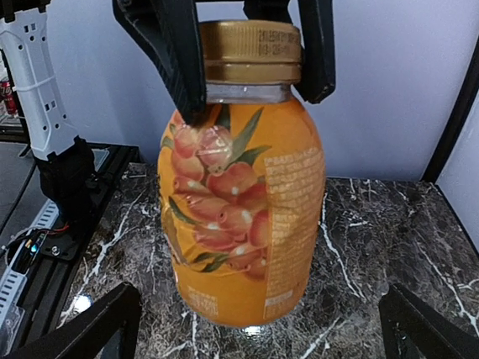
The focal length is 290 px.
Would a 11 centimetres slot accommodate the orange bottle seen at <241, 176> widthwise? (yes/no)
yes

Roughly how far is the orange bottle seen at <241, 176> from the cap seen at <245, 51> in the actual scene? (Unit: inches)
1.4

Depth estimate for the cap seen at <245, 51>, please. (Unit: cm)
7.9

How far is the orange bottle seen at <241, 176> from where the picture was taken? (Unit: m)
0.081

